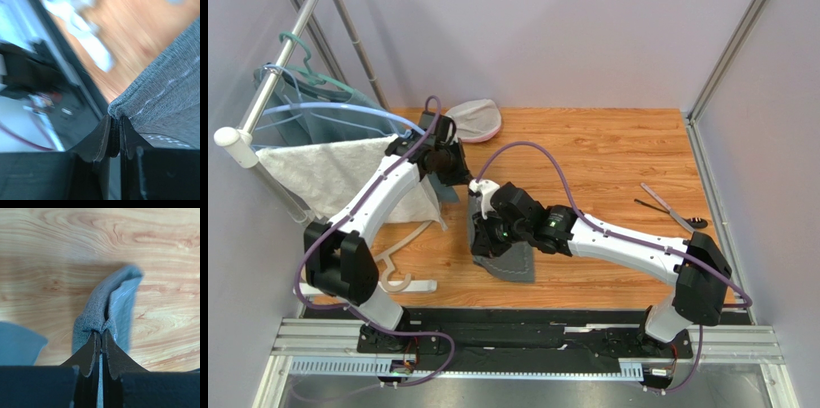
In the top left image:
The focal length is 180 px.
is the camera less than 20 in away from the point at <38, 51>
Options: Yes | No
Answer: Yes
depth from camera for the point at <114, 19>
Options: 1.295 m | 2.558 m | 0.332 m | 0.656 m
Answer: 0.332 m
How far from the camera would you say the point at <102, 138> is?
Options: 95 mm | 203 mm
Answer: 95 mm
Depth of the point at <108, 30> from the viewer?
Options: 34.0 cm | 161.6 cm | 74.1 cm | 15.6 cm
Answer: 34.0 cm
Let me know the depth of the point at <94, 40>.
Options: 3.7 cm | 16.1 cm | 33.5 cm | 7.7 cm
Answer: 33.5 cm
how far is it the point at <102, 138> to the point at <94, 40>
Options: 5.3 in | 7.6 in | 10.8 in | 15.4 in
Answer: 10.8 in
